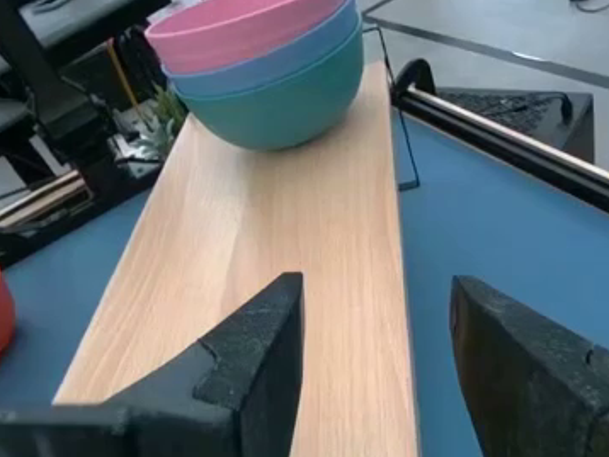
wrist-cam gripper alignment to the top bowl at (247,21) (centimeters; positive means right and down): [-6, -4]
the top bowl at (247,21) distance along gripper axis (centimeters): 27
